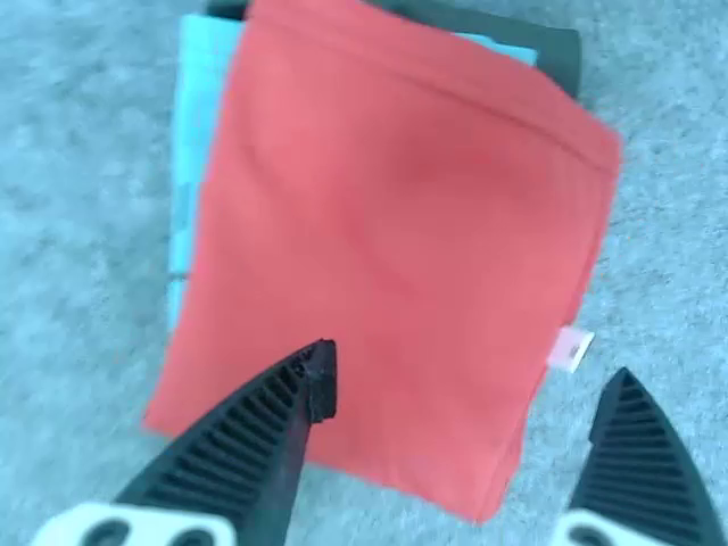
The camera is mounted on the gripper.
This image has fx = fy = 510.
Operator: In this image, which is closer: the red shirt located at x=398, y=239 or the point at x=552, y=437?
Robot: The red shirt located at x=398, y=239.
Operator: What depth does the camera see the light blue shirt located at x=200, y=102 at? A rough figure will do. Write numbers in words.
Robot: Nineteen centimetres.
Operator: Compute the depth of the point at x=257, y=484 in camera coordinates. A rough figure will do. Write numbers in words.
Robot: Nine centimetres.
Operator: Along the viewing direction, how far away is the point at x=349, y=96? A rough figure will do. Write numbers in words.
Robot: Eighteen centimetres.
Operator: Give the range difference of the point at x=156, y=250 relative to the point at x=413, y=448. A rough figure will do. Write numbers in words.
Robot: Three centimetres.
